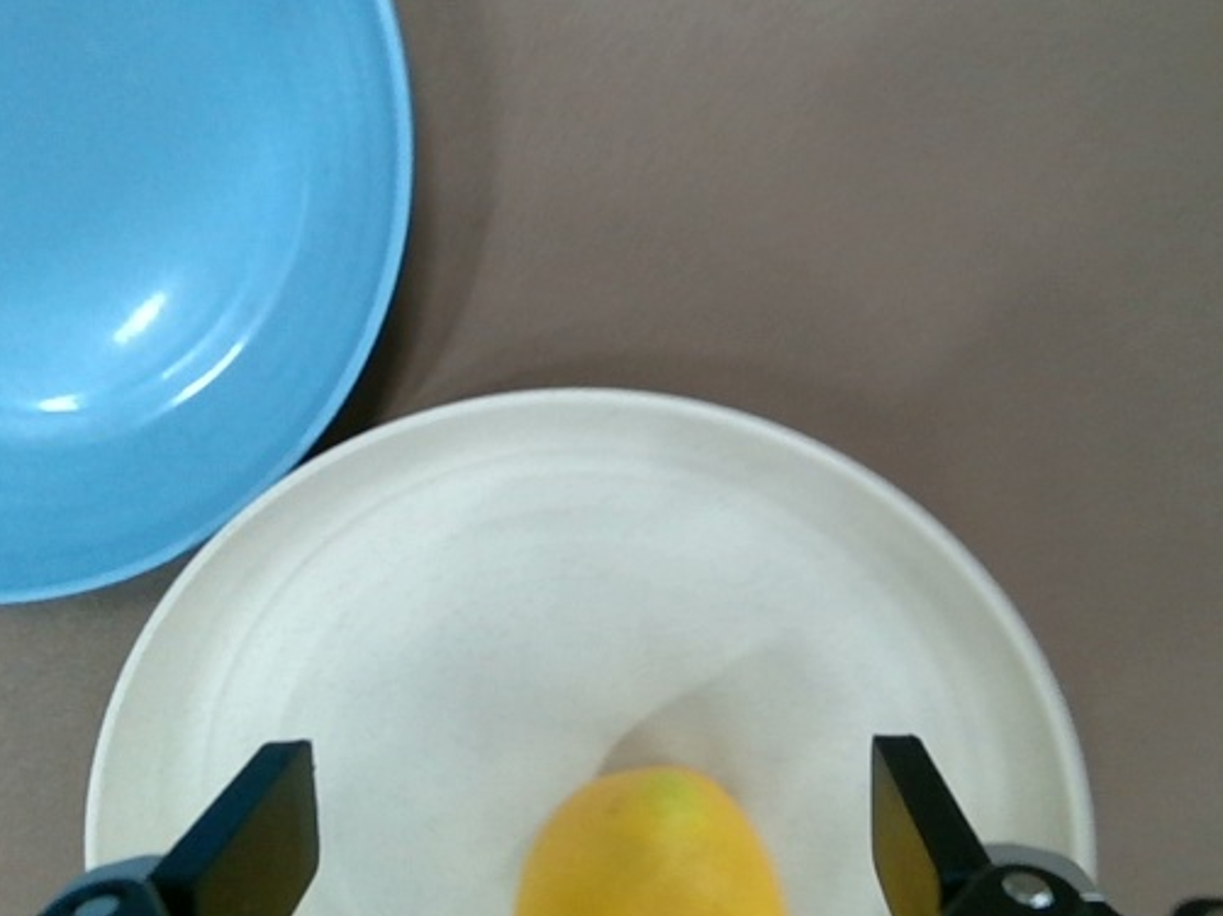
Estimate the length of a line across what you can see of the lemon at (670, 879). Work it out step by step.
Actual size ≈ 5.8 cm
Opposite edges: (522, 879), (775, 879)
Apparent size = 775 - 522 = 253 px
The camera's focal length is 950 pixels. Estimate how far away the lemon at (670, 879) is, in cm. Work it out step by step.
Distance = focal length * actual size / apparent size = 950 * 5.8 / 253 = 21.8 cm
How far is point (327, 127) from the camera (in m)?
0.209
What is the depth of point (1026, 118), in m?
0.220
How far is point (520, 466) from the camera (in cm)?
22.2
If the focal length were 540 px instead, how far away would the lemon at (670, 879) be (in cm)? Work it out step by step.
Distance = focal length * actual size / apparent size = 540 * 5.8 / 253 = 12.4 cm
